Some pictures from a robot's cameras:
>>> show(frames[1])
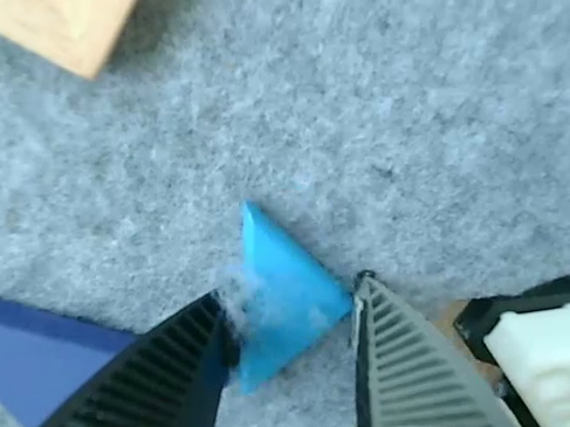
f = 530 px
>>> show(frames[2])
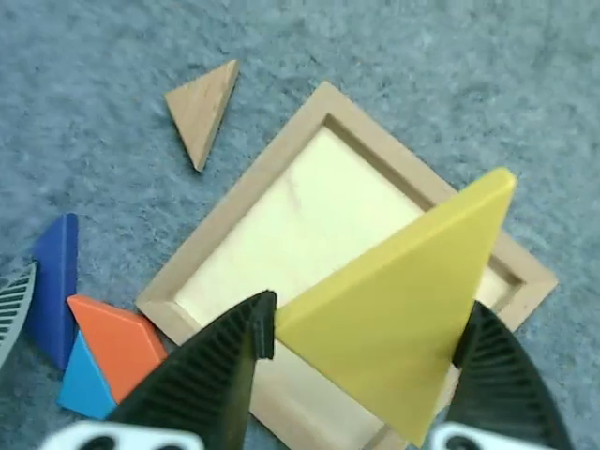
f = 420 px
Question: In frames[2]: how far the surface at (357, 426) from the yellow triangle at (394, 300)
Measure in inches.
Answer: 3.8 inches.

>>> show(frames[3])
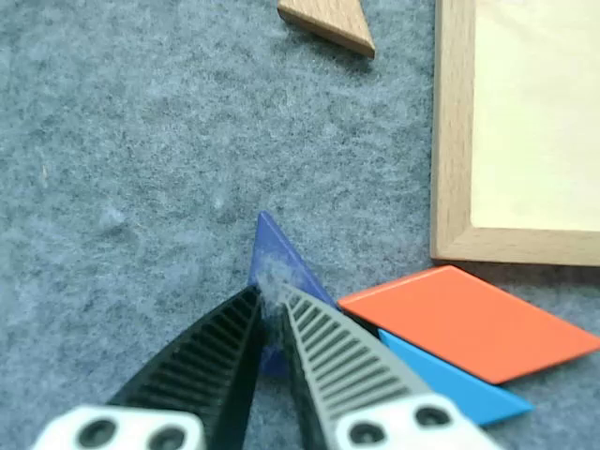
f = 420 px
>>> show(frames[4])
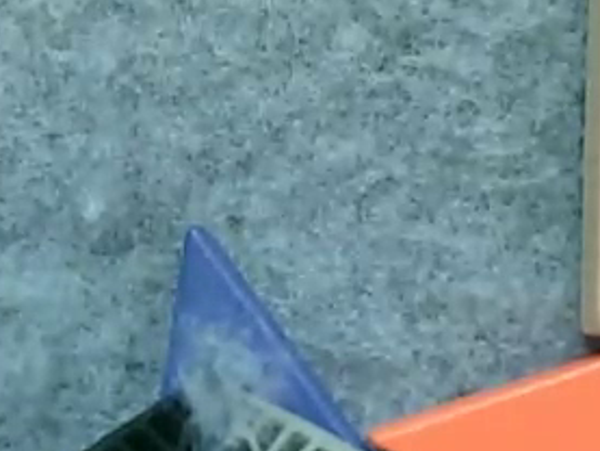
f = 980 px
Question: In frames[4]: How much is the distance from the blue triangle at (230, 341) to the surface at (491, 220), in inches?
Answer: 1.5 inches.

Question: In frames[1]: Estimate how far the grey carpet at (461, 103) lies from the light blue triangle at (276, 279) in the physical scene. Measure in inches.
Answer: 2.0 inches.

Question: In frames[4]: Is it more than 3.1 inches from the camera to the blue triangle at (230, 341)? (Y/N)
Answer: Y.

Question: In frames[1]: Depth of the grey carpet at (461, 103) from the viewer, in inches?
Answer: 4.1 inches.

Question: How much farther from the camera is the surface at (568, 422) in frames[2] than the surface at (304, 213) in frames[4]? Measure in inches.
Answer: 1.4 inches.

